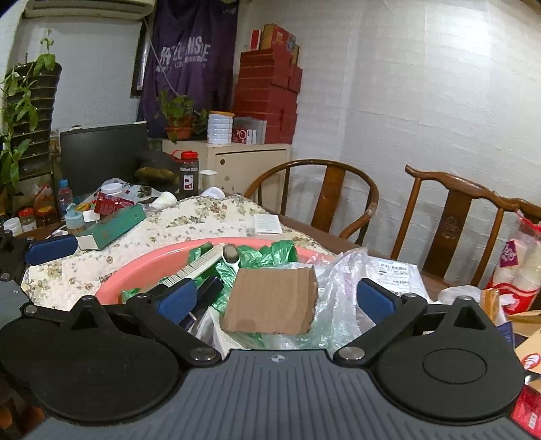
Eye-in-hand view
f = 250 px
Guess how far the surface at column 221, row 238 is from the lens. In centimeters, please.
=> It's 40.3 centimeters away.
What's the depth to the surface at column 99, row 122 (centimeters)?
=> Approximately 119.7 centimeters.
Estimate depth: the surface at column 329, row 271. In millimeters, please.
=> It's about 218 millimeters away.
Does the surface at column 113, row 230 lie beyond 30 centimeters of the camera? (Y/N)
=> Y
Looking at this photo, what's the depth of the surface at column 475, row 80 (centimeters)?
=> Estimated at 86.1 centimeters.
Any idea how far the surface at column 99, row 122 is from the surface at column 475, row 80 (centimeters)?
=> The distance is about 217.7 centimeters.
